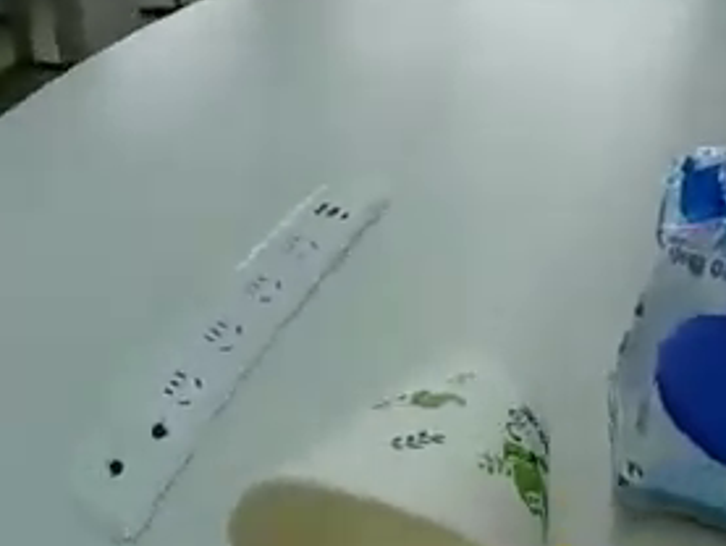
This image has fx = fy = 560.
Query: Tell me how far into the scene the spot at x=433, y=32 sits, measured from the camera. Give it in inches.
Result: Its depth is about 26.9in.
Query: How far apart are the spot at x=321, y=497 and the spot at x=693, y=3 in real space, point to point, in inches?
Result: It's about 49.8in.
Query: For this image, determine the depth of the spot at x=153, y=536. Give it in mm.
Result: Around 244mm.
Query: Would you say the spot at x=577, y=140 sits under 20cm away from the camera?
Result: nope
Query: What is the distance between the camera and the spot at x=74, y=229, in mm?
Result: I'd say 426mm.
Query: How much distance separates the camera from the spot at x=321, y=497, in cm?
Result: Close to 9.9cm.
